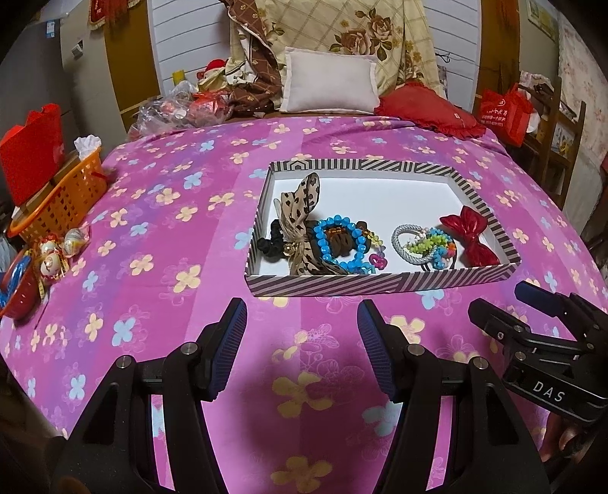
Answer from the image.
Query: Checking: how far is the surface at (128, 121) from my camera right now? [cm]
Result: 97.1
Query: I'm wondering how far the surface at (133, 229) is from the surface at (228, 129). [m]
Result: 0.452
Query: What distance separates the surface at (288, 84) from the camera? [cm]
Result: 80.6
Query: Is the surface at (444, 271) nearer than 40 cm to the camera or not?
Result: Yes
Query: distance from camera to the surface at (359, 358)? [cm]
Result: 18.5
